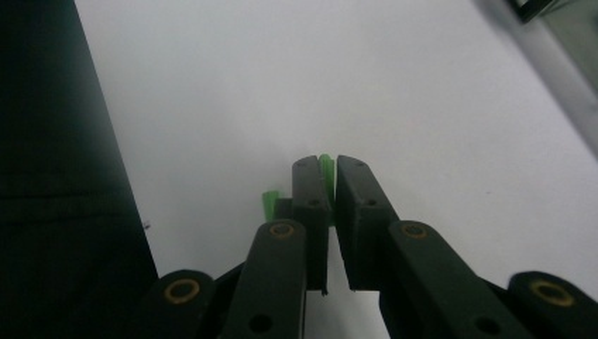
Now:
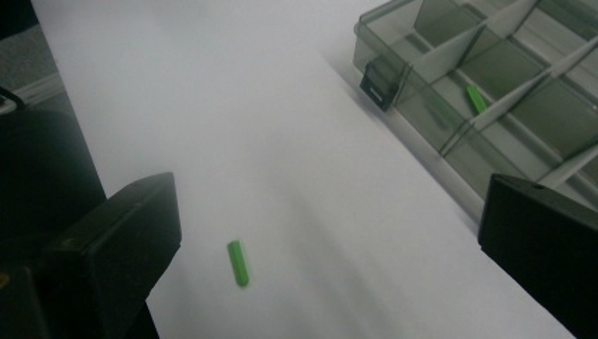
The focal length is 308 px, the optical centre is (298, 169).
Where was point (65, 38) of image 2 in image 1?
out of view
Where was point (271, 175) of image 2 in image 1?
[332, 103]
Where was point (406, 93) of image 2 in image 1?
out of view
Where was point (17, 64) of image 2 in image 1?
out of view
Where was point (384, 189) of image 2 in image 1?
[498, 147]
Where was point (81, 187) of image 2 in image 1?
[75, 87]
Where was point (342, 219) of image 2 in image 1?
[428, 181]
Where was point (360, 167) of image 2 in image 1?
[466, 108]
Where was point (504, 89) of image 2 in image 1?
out of view
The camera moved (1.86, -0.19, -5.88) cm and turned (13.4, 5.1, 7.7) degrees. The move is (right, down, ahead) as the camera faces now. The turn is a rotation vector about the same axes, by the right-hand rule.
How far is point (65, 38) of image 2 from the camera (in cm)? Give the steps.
Match in image 1: out of view, so can't triangulate
Estimated depth ≈ 25.7 cm
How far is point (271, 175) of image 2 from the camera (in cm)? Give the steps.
Match in image 1: (332, 103)
Lens distortion: small
With the camera's turn undone = (332, 103) rotated by (-13.4, -5.1, -7.7) degrees = (300, 174)
Disparity in x = 300 - 271 = 29 px
Pixels from centre = 300 - 298 = 2 px
Depth = (focal length × move right - pixels from centre × move ahead) / disparity = (308 × 1.86 - 2 × (-5.88)) / 29 = (572.88 - (-11.76)) / 29 = 584.64 / 29 = 20.2 cm
